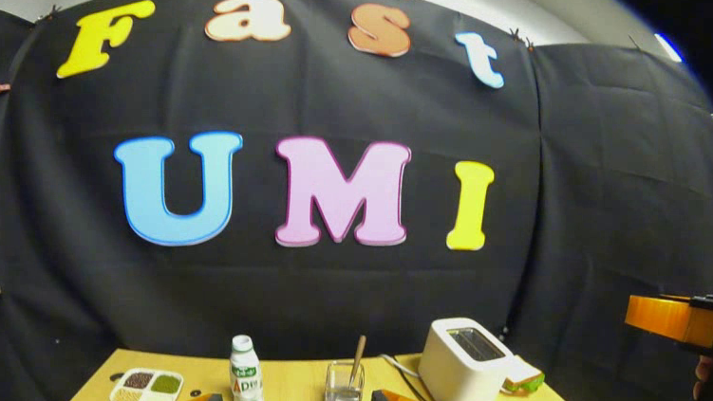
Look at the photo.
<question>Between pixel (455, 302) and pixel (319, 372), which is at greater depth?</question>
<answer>pixel (455, 302)</answer>
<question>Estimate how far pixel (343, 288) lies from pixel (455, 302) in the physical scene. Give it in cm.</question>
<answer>38.6</answer>
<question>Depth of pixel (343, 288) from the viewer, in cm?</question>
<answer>79.1</answer>
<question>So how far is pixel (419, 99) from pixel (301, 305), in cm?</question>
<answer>75.5</answer>
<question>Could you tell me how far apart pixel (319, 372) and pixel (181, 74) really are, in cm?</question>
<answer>94.4</answer>
